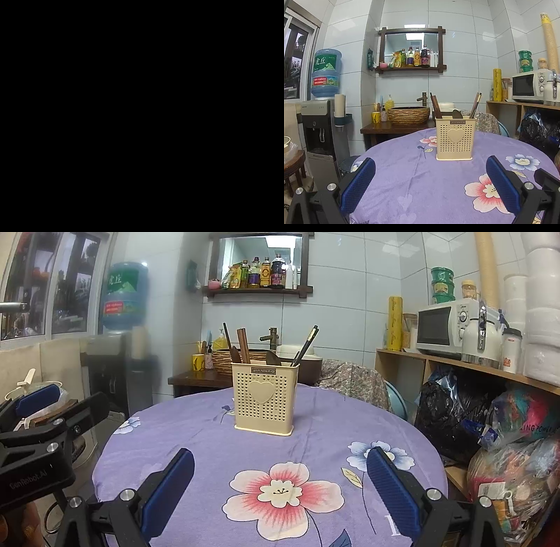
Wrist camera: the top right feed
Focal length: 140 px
Please report the distance between the lens and the woven-look basin @ column 409, row 114.
Around 106.8 cm
closest to cam between the spot at column 320, row 68 and the spot at column 502, row 105?
The spot at column 320, row 68
How much distance separates the camera from the spot at column 389, row 174?
Around 37.0 cm
For the log: distance between the woven-look basin @ column 409, row 114 and the spot at column 487, row 62?
Around 117.1 cm
How far does the spot at column 418, row 129 lie from the point of view of this shot?
Around 103.7 cm
how far between the spot at column 502, row 105 and the spot at column 389, row 174
Around 152.3 cm
Distance of the spot at column 368, row 171 relative to the spot at column 418, row 129?
Around 94.6 cm
Does the camera see the spot at column 371, row 62 at a greater distance than the spot at column 487, row 62? Reply YES or NO.
NO
